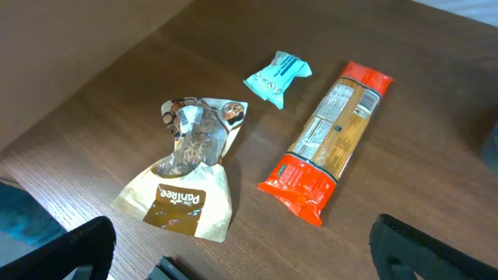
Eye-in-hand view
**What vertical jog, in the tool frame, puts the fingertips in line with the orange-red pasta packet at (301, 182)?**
The up/down move of the end effector in its own frame that lines it up with the orange-red pasta packet at (301, 182) is 13.3 centimeters down.

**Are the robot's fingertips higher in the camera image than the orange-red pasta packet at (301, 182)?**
No.

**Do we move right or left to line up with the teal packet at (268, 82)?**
Looks like right.

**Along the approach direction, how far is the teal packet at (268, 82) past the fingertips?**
35.3 centimeters or so.

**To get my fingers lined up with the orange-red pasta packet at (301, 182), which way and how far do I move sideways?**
7.1 centimeters to the right to line up with the orange-red pasta packet at (301, 182).

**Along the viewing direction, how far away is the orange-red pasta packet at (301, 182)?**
Roughly 34.8 centimeters from the viewpoint.

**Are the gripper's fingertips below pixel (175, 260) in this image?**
No.

